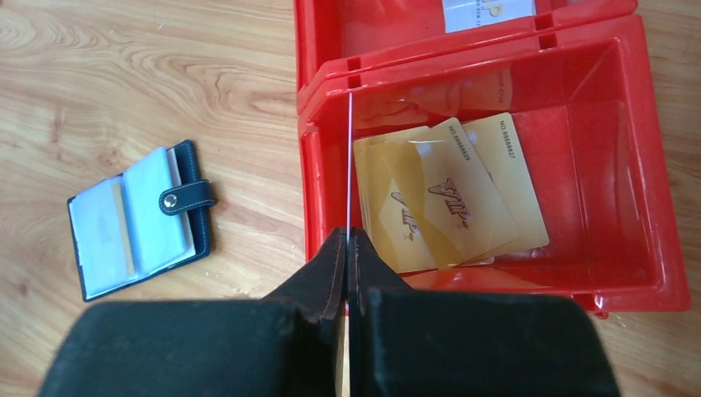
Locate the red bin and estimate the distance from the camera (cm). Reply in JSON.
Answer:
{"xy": [646, 208], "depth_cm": 13.9}

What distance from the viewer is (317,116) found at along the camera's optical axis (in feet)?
0.694

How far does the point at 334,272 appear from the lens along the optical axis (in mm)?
96

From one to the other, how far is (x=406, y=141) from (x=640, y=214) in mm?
130

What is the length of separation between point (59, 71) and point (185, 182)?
0.753ft

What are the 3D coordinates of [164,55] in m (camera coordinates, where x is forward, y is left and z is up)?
(0.331, 0.171, 0.133)

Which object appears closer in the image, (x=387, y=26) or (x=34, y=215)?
(x=387, y=26)

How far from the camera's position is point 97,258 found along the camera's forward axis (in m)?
0.320

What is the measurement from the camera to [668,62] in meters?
0.205

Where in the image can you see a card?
(350, 166)

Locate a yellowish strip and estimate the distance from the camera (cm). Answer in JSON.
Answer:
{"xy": [121, 222], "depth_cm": 31.2}

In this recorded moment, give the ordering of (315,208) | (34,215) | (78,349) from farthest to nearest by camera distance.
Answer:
(34,215) → (315,208) → (78,349)

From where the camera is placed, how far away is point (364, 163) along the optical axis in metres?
0.244

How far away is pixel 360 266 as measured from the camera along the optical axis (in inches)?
3.94

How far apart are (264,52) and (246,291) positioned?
0.196 m

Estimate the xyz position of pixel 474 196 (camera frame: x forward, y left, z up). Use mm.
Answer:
(218, -79, 0)

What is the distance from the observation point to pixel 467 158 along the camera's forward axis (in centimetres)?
22.2

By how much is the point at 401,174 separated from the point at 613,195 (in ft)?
0.375

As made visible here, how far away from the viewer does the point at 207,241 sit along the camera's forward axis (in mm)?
283

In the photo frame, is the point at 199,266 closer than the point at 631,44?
No
